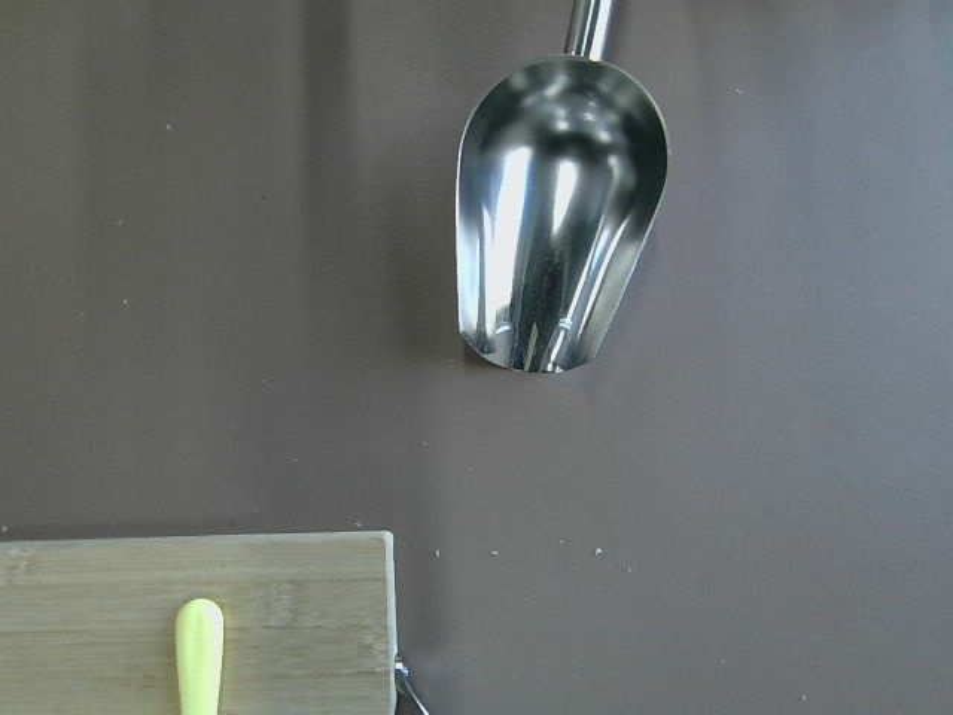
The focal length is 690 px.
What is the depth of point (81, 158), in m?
0.371
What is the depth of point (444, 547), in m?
0.350
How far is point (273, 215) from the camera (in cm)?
36.5
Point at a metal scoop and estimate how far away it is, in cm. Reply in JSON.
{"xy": [560, 252], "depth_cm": 33.5}
